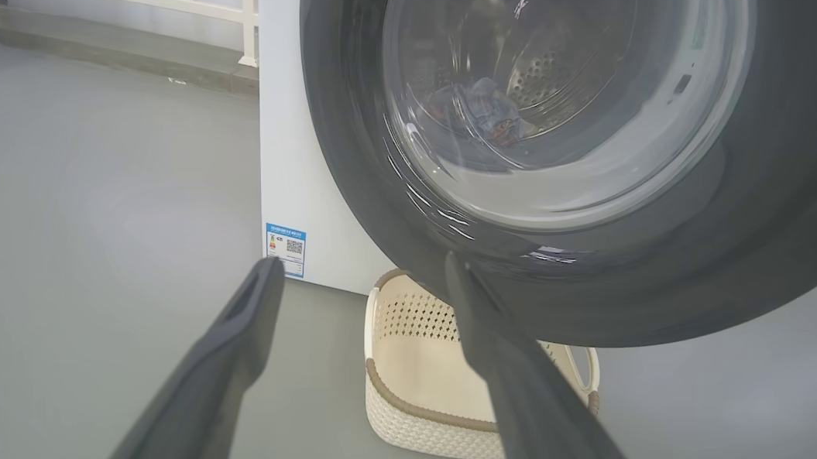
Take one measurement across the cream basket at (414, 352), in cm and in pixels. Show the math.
Real span ~ 24.8 cm
Endpoints: (394, 271), (441, 455)
Span in the image = sqrt((441 - 394)**2 + (455 - 271)**2) = 190 px
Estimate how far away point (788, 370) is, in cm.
77.2
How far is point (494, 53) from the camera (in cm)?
46.0
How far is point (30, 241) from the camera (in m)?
0.677
